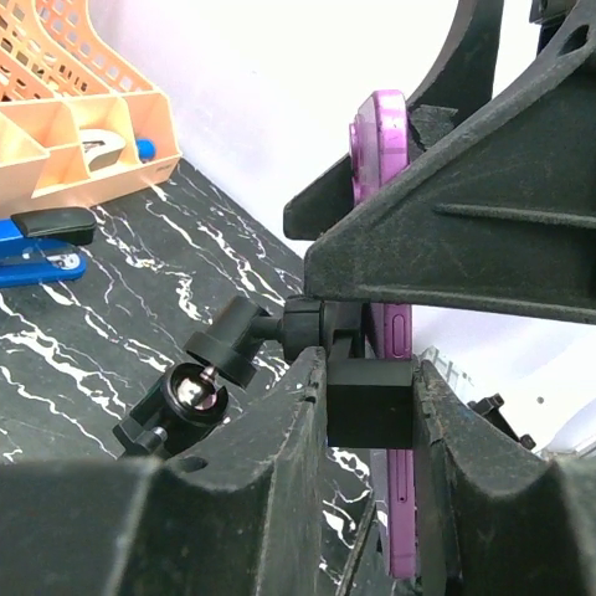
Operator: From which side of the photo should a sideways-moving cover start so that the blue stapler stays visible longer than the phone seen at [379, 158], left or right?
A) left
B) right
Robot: B
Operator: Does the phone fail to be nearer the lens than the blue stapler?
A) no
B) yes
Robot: A
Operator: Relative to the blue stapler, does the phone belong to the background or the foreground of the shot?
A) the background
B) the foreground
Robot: B
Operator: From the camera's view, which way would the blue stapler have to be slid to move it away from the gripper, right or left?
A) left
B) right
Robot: A
